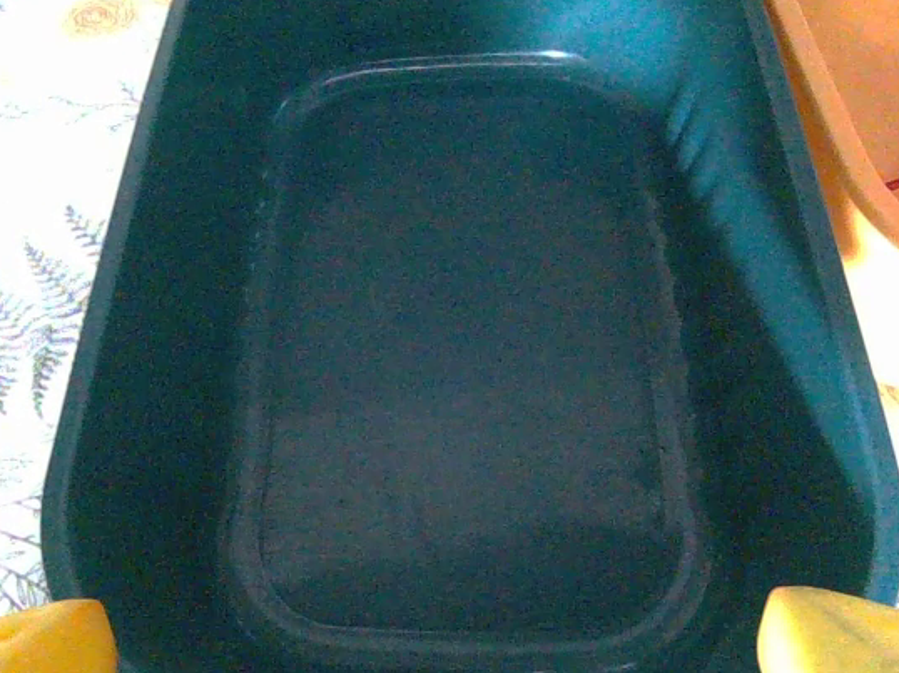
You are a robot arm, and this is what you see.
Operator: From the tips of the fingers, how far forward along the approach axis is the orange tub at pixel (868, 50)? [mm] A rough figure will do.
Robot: 207
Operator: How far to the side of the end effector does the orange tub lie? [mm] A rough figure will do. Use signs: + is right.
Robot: +166
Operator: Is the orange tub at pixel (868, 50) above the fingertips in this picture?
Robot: yes
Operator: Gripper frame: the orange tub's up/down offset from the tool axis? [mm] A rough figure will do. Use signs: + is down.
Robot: -81
